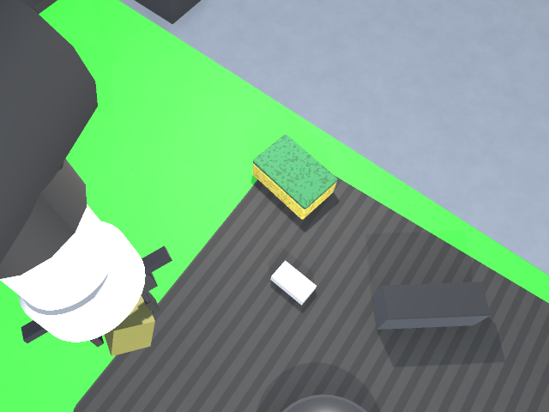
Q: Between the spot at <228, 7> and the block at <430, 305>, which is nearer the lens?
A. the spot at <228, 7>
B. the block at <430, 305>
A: B.
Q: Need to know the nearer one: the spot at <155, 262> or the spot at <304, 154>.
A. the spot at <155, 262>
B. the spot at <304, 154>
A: A.
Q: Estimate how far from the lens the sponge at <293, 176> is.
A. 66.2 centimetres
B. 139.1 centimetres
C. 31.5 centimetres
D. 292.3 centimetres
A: A.
